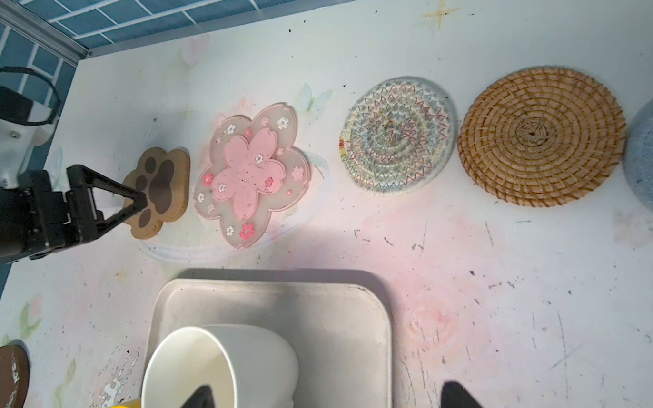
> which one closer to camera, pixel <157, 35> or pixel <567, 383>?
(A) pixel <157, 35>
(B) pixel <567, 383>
(B)
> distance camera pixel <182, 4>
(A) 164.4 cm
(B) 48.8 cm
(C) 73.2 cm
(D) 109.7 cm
(B)
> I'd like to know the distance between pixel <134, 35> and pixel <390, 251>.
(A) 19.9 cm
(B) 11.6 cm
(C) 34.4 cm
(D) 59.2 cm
(D)
